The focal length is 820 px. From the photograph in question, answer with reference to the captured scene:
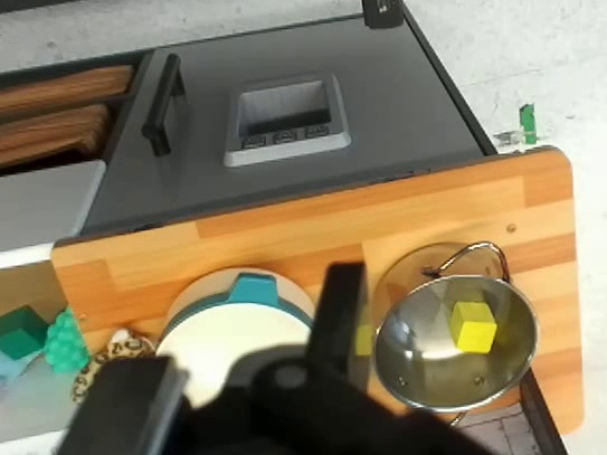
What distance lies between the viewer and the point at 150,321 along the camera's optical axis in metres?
0.66

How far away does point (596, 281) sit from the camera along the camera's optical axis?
1.36 meters

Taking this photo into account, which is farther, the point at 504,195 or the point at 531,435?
the point at 531,435

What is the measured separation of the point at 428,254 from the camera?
25.31 inches

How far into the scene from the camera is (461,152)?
651 mm

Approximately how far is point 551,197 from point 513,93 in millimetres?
599

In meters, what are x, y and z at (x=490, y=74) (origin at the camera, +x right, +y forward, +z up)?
(0.271, 1.170, 0.225)

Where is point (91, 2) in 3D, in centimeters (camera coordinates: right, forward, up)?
(-26.6, 112.0, 29.0)

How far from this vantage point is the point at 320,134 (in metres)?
0.73

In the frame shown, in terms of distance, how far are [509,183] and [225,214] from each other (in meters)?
0.21

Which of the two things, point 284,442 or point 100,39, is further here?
point 100,39

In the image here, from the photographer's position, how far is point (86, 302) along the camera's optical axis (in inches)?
25.71

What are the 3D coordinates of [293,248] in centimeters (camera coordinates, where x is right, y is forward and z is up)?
(-0.6, 63.9, -1.6)

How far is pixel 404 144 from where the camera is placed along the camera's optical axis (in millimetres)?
690

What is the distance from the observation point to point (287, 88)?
843 millimetres

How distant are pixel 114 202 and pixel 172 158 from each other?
8.5cm

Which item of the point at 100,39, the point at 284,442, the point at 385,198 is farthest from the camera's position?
the point at 100,39

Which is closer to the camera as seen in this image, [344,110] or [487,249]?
[487,249]

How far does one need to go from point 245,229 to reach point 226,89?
310mm

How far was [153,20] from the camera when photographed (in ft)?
3.70

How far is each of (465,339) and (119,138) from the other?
39.4cm

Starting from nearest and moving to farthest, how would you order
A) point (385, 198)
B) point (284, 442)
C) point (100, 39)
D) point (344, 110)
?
point (284, 442)
point (385, 198)
point (344, 110)
point (100, 39)

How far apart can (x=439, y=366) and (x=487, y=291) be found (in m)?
0.08
